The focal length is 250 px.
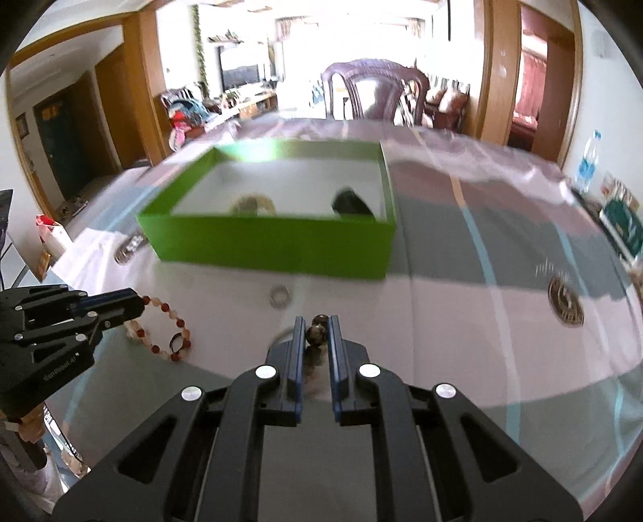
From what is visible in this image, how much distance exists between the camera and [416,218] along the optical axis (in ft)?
1.030

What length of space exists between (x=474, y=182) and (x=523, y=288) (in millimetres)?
242

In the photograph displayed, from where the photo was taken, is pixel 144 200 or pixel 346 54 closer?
pixel 144 200

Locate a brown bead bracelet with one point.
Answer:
[316,335]

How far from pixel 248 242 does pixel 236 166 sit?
0.736 feet

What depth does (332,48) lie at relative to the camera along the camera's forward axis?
12.632 ft

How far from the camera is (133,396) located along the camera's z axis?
0.155 metres

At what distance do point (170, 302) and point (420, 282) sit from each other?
26.7cm

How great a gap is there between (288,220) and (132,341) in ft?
0.679

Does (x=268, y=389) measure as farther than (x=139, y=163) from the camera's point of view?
No

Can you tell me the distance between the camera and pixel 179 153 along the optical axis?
590mm

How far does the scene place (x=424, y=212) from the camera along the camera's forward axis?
32.4cm

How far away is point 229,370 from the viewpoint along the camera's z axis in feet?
0.600

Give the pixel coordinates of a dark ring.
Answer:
(176, 342)

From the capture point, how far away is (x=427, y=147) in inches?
20.30

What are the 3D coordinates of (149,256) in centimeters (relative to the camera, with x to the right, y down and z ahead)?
(-23.2, -0.6, 28.3)

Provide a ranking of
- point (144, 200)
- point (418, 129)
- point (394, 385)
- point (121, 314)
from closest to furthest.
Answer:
1. point (394, 385)
2. point (121, 314)
3. point (144, 200)
4. point (418, 129)

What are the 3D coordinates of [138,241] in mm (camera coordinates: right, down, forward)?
(-278, -30, 308)

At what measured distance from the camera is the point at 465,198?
0.346 m
